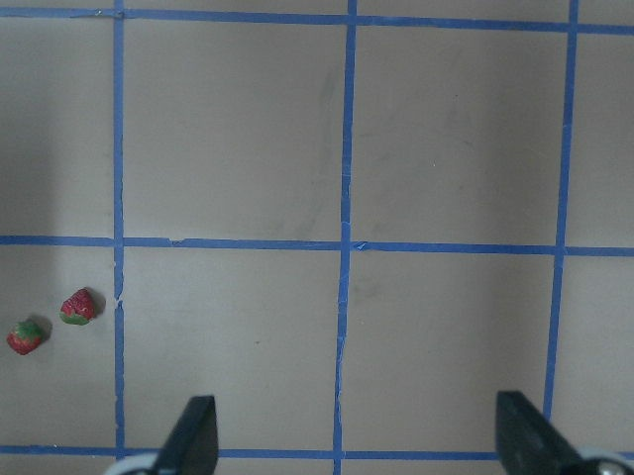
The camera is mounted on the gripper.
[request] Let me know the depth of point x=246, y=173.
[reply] around 49.1 centimetres
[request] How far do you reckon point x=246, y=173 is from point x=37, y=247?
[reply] around 23.7 centimetres
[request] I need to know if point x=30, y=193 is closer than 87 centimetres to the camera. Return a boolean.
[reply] true
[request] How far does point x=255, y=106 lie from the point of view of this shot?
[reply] around 48.6 centimetres
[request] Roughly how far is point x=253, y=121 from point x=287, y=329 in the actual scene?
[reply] around 22.7 centimetres
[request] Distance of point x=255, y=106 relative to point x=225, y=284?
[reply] around 19.3 centimetres
